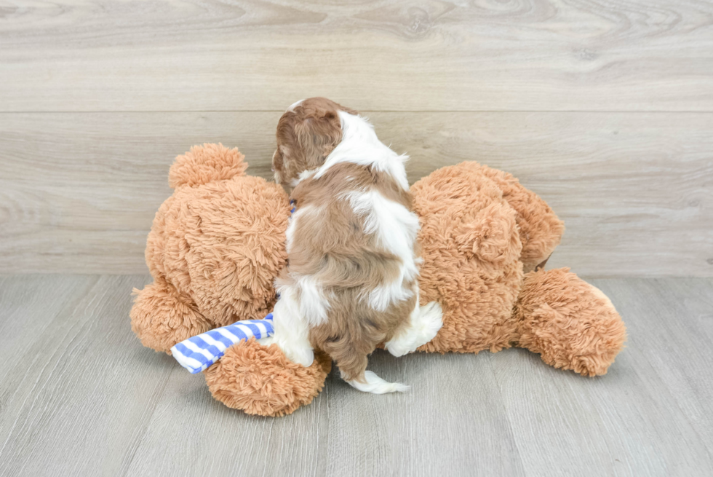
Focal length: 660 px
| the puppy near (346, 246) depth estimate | 60.7 cm |
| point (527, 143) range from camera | 77.6 cm |
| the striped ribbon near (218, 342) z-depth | 63.2 cm |
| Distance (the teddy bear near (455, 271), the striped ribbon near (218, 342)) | 24.4 cm |
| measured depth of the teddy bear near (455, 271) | 67.5 cm |
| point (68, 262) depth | 86.2 cm |
